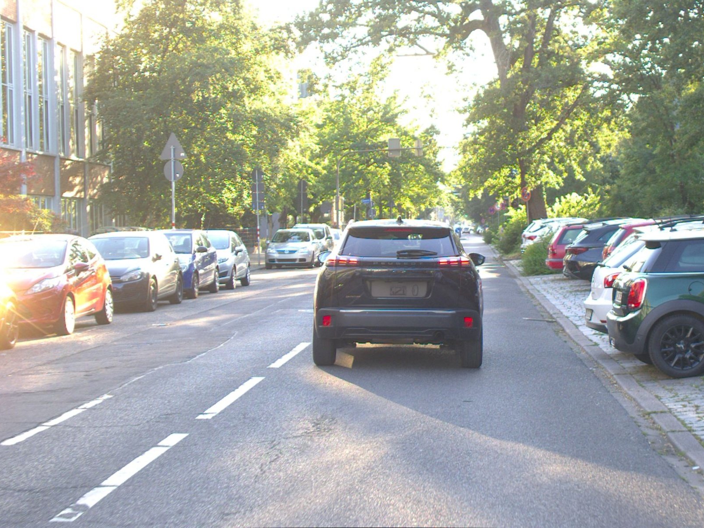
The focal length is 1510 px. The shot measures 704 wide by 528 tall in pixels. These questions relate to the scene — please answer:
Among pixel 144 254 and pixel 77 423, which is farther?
pixel 144 254

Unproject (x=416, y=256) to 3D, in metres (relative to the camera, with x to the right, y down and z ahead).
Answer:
(0.63, -0.07, 14.73)

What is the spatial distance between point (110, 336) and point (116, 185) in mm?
40757

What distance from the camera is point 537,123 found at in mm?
62801

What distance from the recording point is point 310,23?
62072mm

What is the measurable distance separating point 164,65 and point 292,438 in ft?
166

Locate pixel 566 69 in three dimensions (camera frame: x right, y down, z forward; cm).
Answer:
(822, -740, 5775)

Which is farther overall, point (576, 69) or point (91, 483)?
point (576, 69)

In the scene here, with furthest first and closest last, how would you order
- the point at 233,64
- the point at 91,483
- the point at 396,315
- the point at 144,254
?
the point at 233,64
the point at 144,254
the point at 396,315
the point at 91,483

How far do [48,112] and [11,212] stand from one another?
14885 mm

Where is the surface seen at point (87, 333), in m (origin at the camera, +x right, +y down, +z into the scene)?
(-3.77, 0.98, 21.52)

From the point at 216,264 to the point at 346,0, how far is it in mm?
29740

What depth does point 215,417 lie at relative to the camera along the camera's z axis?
38.3 ft

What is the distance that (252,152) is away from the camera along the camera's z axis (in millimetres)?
57363

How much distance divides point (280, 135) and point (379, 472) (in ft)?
161

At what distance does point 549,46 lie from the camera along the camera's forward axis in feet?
203

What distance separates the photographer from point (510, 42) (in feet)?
204

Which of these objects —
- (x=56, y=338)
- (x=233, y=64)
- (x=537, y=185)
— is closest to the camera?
(x=56, y=338)

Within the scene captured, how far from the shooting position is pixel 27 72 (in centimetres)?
5379

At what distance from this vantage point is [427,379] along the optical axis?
14.4 meters

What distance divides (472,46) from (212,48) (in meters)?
10.3

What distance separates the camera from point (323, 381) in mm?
14184

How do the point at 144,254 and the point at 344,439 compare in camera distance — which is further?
the point at 144,254
